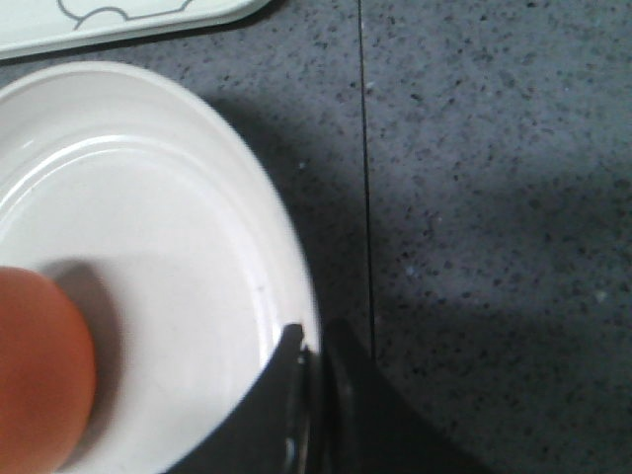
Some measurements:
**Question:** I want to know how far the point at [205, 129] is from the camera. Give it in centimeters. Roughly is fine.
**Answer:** The estimated depth of the point at [205, 129] from the camera is 14 centimeters.

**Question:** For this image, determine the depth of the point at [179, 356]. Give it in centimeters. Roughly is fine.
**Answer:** The z-distance from the camera to the point at [179, 356] is 14 centimeters.

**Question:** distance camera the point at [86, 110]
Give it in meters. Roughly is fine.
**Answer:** The camera sees the point at [86, 110] at a depth of 0.15 meters.

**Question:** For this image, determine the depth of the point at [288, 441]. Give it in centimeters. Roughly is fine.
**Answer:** The point at [288, 441] sits 7 centimeters from the camera.

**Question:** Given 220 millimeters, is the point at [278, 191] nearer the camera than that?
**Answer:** Yep

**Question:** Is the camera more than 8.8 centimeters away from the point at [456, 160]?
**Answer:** Yep

